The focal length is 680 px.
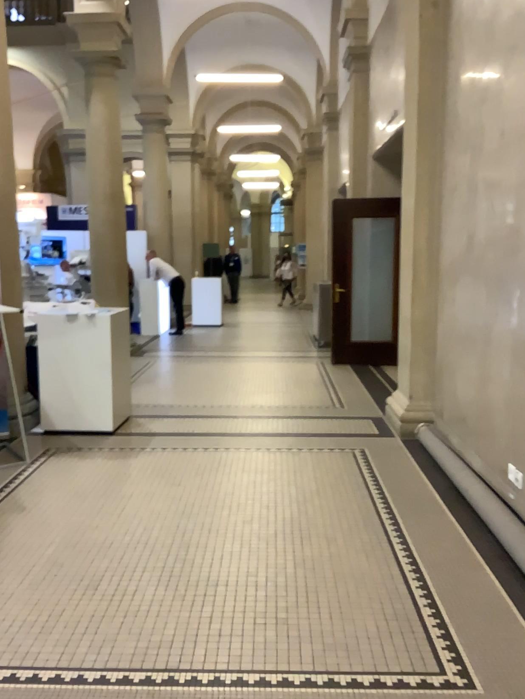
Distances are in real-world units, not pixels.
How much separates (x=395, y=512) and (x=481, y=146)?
230cm

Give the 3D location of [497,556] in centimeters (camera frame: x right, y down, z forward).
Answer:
(113, 100, 331)

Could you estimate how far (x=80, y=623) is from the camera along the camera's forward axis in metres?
2.71

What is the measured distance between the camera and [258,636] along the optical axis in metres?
2.64

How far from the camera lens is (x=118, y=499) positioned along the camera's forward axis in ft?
13.2

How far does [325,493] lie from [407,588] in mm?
1209

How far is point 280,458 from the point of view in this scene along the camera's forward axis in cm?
487

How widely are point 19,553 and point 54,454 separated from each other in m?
1.66

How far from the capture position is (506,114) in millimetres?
3748

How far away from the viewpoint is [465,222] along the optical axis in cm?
462

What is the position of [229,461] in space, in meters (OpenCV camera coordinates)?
(-0.23, 0.78, 4.78)

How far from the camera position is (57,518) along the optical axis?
3.76m

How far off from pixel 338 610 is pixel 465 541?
0.99 meters

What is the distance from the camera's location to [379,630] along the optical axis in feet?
8.81

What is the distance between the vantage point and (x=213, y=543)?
11.3ft

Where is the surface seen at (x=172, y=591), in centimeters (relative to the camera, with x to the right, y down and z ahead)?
(-39, 105, 297)
